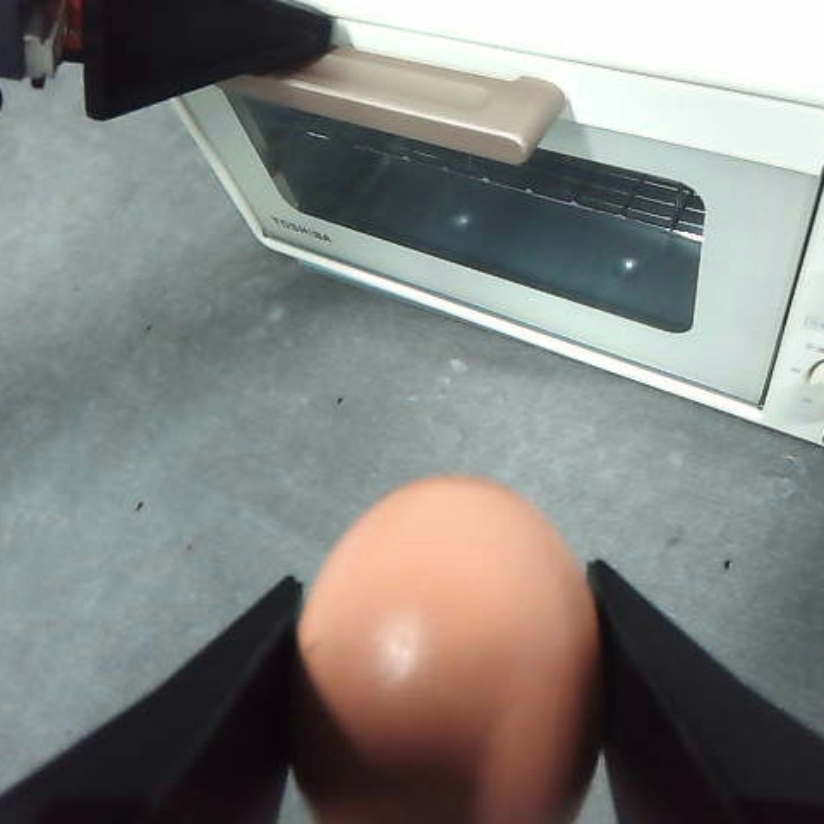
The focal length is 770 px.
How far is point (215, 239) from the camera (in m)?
0.520
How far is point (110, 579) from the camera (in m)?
0.408
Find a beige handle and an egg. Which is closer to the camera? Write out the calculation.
Beige handle: at (490, 119), depth ≈ 24.1 cm
Egg: at (448, 627), depth ≈ 8.8 cm
Compare the depths: 8.8 < 24.1
Closer to the camera: egg
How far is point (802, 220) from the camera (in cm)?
24.1
